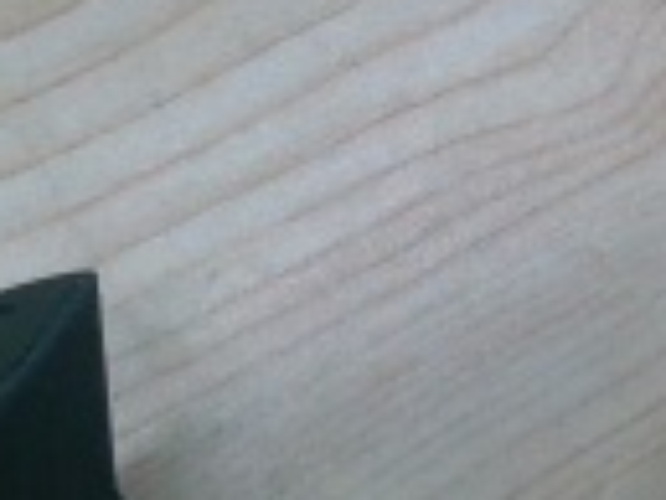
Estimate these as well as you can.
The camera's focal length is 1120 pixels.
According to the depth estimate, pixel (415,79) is 12.9 cm from the camera.
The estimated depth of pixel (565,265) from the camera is 11.6 cm.
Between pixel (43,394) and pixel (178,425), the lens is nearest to pixel (43,394).
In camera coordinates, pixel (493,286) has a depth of 11.4 cm.
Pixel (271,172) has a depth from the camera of 12.3 cm.
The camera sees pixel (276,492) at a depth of 10.4 cm.
